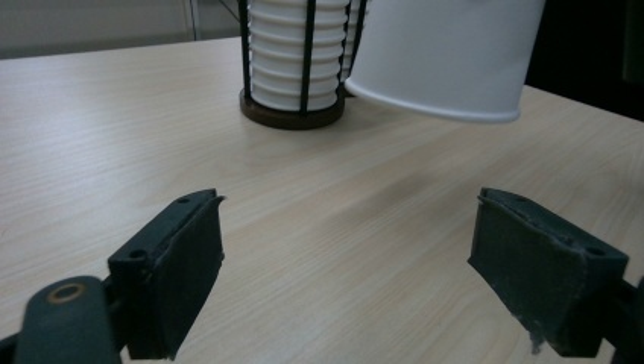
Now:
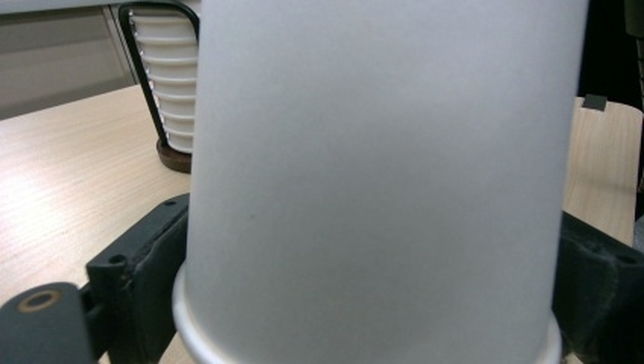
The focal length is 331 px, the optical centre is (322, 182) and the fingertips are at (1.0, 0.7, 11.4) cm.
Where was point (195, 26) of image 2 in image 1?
out of view
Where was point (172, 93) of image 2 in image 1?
[270, 48]
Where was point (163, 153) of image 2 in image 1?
[245, 104]
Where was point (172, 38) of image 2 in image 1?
out of view
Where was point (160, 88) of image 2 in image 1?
[259, 43]
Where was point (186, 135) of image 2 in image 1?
[271, 90]
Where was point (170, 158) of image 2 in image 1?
[252, 109]
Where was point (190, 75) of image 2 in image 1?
[294, 34]
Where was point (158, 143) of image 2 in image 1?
[241, 93]
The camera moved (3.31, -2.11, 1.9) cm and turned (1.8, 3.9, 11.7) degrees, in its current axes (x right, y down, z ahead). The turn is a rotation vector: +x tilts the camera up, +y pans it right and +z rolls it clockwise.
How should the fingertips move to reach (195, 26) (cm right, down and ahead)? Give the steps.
In image 1: out of view, so can't triangulate
Depth ~ 22.3 cm
Right of the camera = (x - centre x) * depth / focal length = (195 - 322) * 22.3 / 331 = -8.6 cm
Down from the camera = (y - centre y) * depth / focal length = (26 - 182) * 22.3 / 331 = -10.5 cm
Offset = (right, down, depth) - fingertips = (-8.6, -10.5, 22.3) - (1.0, 0.7, 11.4) = (-9.6, -11.2, 10.9) cm
Between the fingers? no
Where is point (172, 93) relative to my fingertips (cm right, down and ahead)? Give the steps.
In image 1: (270, 48)
Lens distortion: small
Without the rotation = (270, 48) rotated by (-1.8, -3.9, -11.7) degrees = (222, 73)
Parallax in x = 222 - 172 = 50 px
Pixels from centre = 222 - 322 = -100 px
Depth = (focal length * move right - pixels from centre * move ahead) / parallax = (331 * 3.31 - (-100) * 1.9) / 50 = (1095.61 - (-190)) / 50 = 1285.61 / 50 = 25.7 cm
Right of the camera = (x - centre x) * depth / focal length = (172 - 322) * 25.7 / 331 = -11.6 cm
Down from the camera = (y - centre y) * depth / focal length = (93 - 182) * 25.7 / 331 = -6.9 cm
Offset = (right, down, depth) - fingertips = (-11.6, -6.9, 25.7) - (1.0, 0.7, 11.4) = (-12.6, -7.6, 14.3) cm
Between the fingers? no
